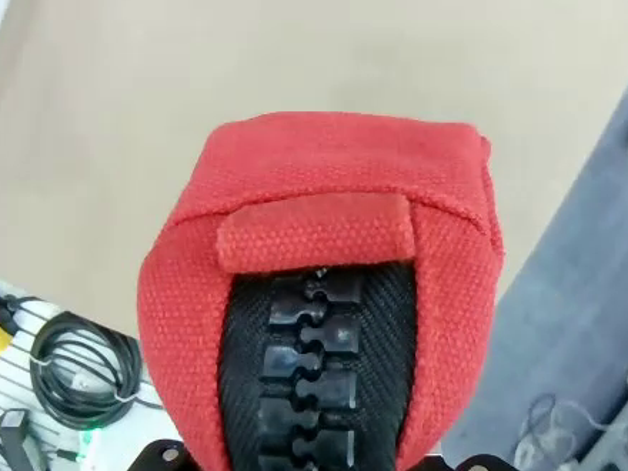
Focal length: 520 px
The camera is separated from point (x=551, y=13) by 38 cm.
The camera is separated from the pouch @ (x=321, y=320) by 7 cm.
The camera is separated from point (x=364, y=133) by 9 cm.
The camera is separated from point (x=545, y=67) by 39 cm.
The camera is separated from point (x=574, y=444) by 182 cm.
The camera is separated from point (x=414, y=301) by 7 cm.
